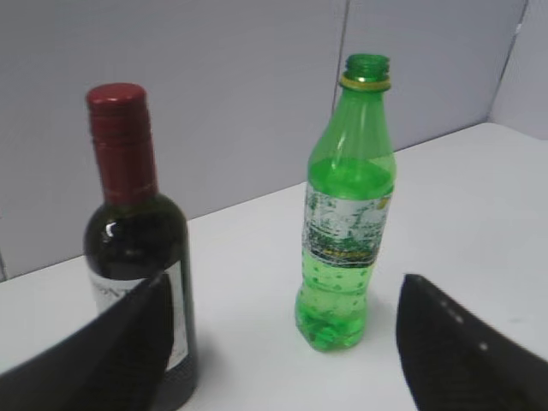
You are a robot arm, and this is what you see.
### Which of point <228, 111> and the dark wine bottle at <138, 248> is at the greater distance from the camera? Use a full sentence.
Between point <228, 111> and the dark wine bottle at <138, 248>, the one lying at greater depth is point <228, 111>.

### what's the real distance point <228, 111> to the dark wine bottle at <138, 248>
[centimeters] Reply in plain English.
Straight-line distance, point <228, 111> to the dark wine bottle at <138, 248>: 27.6 centimeters.

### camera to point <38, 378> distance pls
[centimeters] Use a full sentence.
From where the picture was taken, point <38, 378> is about 6.9 centimeters away.

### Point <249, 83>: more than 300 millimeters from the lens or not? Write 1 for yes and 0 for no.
1

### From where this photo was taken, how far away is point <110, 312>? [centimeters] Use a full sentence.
The estimated depth of point <110, 312> from the camera is 9.3 centimeters.

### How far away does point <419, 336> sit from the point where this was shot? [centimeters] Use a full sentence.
The camera sees point <419, 336> at a depth of 10.3 centimeters.

